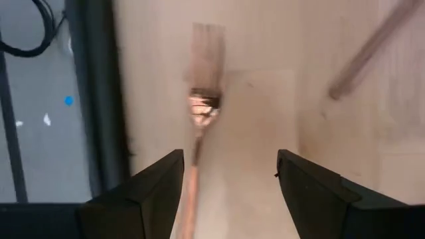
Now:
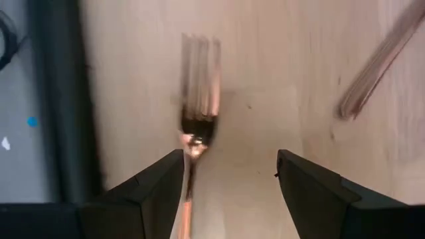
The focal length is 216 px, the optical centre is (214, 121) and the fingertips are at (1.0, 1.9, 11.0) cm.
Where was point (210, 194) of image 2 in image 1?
[214, 164]
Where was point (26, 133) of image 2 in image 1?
[64, 111]
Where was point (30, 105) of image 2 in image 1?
[67, 86]
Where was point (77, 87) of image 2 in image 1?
[107, 66]
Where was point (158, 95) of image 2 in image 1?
[173, 74]
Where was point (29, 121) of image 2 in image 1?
[66, 100]
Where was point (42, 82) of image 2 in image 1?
[77, 63]
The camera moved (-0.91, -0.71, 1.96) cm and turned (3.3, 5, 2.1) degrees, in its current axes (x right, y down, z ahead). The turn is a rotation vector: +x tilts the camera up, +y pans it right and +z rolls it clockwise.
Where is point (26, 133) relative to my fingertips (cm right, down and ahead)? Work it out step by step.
Same point in image 1: (64, 111)
Lens distortion: small
Corrected for the turn = (64, 111) rotated by (-3.3, -5, -2.1) degrees = (34, 129)
Disparity in x = 34 - 26 = 8 px, too small to triangulate
Estimated depth ≈ 11.3 cm
Right of the camera ≈ -10.0 cm
Down from the camera ≈ 0.6 cm
From the fingertips = (right, down, depth) - fingertips = (-10.0, 0.6, 11.3) - (1.0, 1.9, 11.0) = (-11.0, -1.3, 0.3) cm
Between the fingers? no
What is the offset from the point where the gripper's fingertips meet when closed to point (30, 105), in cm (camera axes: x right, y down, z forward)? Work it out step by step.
Same point in image 1: (67, 86)
Lens distortion: small
Corrected for the turn = (67, 86) rotated by (-3.3, -5, -2.1) degrees = (38, 103)
Disparity in x = 38 - 30 = 8 px, too small to triangulate
Estimated depth ≈ 11.0 cm
Right of the camera = (x - centre x) × depth / focal length = (30 - 214) × 11.0 / 216 = -9.4 cm
Down from the camera = (y - centre y) × depth / focal length = (105 - 121) × 11.0 / 216 = -0.8 cm
From the fingertips = (right, down, depth) - fingertips = (-9.4, -0.8, 11.0) - (1.0, 1.9, 11.0) = (-10.4, -2.7, 0.0) cm
Between the fingers? no
